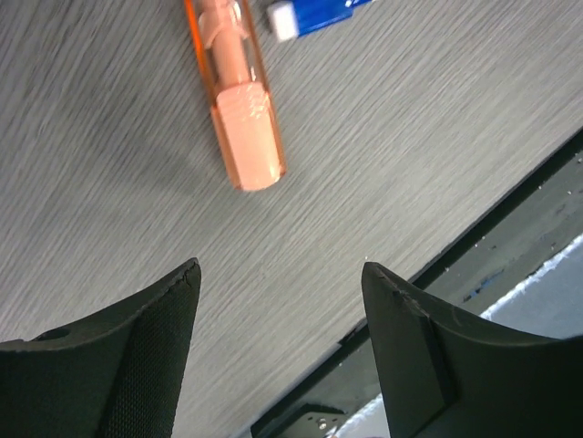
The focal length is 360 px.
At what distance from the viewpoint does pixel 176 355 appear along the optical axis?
11.4 cm

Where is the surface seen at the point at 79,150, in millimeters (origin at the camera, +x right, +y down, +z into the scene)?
(-85, -28, 142)

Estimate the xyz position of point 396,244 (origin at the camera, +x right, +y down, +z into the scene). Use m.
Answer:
(0.073, 0.016, 0.249)

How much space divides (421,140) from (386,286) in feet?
0.383

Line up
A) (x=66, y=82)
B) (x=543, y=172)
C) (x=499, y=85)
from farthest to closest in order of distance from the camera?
(x=543, y=172) → (x=499, y=85) → (x=66, y=82)

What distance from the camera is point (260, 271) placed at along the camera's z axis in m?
0.220

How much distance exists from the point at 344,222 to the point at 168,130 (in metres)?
0.115

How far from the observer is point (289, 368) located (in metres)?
0.304

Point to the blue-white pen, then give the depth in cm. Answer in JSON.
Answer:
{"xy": [314, 14], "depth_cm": 12.9}

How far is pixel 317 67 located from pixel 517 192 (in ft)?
0.640

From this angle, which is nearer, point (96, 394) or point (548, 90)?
point (96, 394)

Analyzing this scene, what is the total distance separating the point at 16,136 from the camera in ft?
0.433

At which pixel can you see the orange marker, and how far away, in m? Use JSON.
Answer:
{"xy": [241, 100], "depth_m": 0.136}

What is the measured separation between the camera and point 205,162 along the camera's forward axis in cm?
16.4

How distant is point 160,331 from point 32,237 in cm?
10.1

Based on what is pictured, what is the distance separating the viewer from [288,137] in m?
0.170

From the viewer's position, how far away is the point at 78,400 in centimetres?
6.1

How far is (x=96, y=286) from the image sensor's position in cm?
18.6
